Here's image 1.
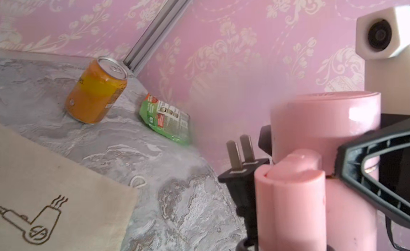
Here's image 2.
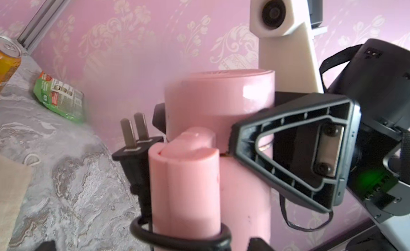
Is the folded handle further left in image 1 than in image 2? no
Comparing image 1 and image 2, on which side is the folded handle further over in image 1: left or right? right
